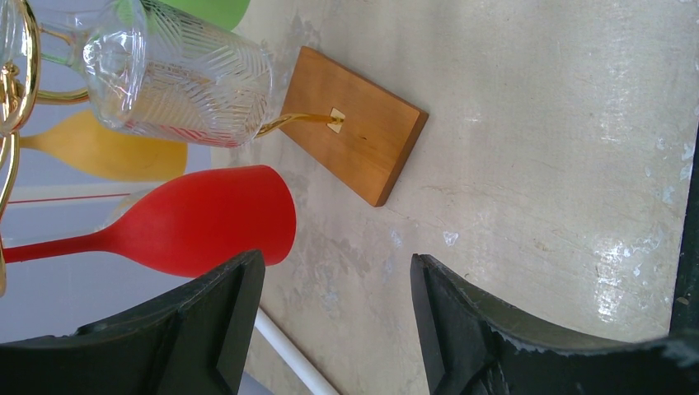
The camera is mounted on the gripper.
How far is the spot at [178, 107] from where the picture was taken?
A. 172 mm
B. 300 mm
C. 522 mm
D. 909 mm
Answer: A.
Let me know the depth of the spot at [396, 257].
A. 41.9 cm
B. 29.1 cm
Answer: A.
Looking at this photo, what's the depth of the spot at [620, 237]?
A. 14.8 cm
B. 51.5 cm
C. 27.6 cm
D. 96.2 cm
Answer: C.
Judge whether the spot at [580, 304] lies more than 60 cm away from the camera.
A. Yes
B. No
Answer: B.
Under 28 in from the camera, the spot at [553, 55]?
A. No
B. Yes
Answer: B.
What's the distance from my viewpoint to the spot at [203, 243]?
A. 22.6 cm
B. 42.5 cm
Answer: A.
